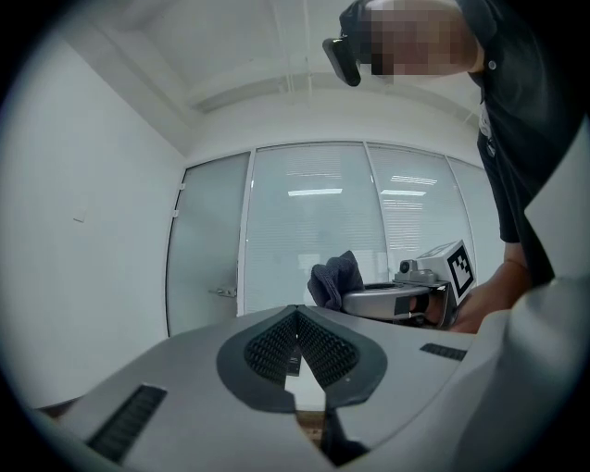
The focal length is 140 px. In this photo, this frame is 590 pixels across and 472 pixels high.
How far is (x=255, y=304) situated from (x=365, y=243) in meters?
0.940

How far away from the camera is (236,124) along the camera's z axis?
1.434 m

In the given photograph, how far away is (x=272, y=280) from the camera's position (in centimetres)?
99.9

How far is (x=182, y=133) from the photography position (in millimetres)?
1303

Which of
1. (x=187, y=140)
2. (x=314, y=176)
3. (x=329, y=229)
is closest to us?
(x=329, y=229)

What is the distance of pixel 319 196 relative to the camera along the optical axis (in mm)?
1087

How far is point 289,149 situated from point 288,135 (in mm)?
191

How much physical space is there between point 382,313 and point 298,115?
1.897 metres

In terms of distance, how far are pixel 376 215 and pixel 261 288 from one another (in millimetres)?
1039

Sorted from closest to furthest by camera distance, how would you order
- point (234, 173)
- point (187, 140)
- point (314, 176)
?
point (314, 176) < point (234, 173) < point (187, 140)

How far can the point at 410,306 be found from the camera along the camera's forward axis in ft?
0.383

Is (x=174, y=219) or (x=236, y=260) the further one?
(x=174, y=219)

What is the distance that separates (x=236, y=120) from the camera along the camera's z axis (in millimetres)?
1455

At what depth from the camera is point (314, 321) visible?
0.082 m

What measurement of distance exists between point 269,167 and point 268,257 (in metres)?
0.828

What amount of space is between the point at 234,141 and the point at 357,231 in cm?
160.3

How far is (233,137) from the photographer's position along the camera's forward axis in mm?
1375

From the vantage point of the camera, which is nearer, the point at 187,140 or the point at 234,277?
the point at 234,277

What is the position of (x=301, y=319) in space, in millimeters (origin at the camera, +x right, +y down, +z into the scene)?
(5, 62, 94)

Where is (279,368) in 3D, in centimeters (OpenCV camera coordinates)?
(-1.0, 8.4, 6.8)

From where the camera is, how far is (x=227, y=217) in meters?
1.162

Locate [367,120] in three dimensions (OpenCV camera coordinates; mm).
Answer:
(793, -1275, 1193)

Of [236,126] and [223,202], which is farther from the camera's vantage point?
[236,126]
